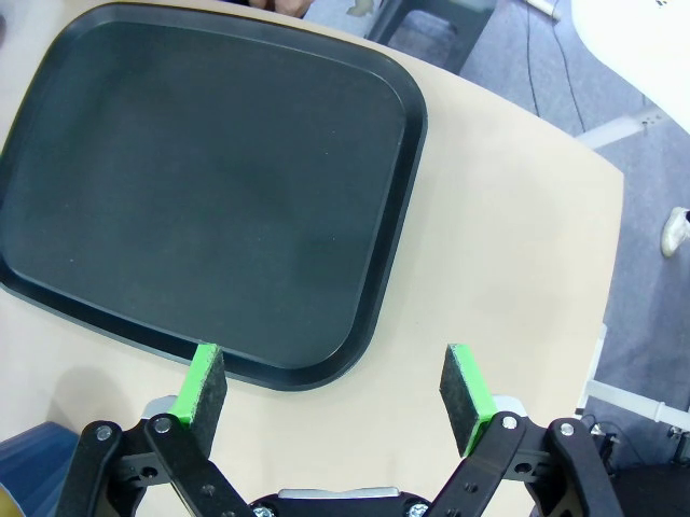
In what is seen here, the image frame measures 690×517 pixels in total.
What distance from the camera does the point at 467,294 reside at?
11.84 inches

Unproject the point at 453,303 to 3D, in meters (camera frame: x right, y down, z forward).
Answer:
(0.085, 0.028, 0.299)

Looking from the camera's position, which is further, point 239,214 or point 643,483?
point 643,483

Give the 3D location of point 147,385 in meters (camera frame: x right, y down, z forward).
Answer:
(-0.152, 0.090, 0.262)

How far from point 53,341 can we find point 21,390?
2.62 inches

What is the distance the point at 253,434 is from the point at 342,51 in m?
0.308

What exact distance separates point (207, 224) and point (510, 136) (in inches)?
10.32

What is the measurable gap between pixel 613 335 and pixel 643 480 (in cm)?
75.8

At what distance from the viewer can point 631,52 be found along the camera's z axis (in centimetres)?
34.2

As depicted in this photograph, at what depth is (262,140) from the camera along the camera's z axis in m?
0.275

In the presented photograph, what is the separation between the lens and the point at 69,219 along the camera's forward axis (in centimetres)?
25.1

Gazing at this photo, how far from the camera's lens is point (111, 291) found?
256 mm

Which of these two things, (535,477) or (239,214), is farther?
(239,214)

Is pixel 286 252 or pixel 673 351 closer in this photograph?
pixel 286 252

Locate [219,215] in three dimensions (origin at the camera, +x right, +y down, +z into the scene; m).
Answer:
(-0.091, -0.037, 0.269)

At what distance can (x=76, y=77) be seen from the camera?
0.820 ft

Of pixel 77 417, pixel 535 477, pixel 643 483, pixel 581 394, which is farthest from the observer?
pixel 643 483

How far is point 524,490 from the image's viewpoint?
0.307 metres

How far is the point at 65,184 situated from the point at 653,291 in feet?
6.418

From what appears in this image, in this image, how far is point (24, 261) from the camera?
24.3cm

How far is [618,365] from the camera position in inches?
51.97

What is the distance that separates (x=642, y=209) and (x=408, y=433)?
1692 mm

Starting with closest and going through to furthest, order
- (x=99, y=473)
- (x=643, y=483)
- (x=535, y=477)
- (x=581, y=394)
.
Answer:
(x=99, y=473)
(x=535, y=477)
(x=581, y=394)
(x=643, y=483)
